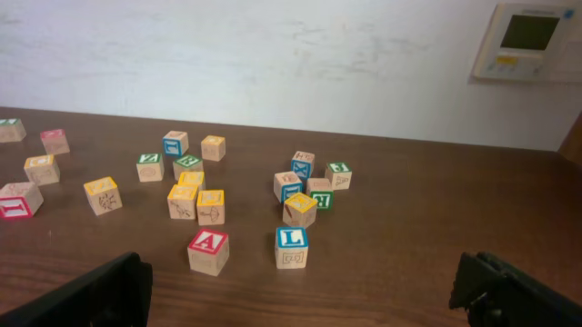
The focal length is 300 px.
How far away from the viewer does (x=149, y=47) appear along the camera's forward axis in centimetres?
56.3

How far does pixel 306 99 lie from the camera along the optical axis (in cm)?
60.4

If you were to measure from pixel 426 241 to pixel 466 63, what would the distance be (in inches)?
15.64

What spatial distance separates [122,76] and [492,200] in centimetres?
70.6

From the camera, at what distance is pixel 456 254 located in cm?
34.3

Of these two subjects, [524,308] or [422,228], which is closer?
[524,308]

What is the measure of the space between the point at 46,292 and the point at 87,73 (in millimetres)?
481

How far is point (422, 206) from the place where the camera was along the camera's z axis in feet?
1.39

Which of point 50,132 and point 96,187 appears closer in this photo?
point 96,187

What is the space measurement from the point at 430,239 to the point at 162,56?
558mm

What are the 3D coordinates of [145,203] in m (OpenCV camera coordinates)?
(-0.185, 0.054, 0.382)

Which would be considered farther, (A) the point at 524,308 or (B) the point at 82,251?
(B) the point at 82,251

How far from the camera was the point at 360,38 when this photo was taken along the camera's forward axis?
546 mm

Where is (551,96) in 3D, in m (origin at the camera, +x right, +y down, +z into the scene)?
(0.540, -0.135, 0.599)

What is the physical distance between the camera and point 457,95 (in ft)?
1.96

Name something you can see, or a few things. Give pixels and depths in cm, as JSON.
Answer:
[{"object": "white wall", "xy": [272, 54], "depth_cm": 56.2}, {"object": "wall panel", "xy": [529, 41], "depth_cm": 54.3}]

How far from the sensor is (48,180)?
1.323ft

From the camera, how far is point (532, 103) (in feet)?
1.99
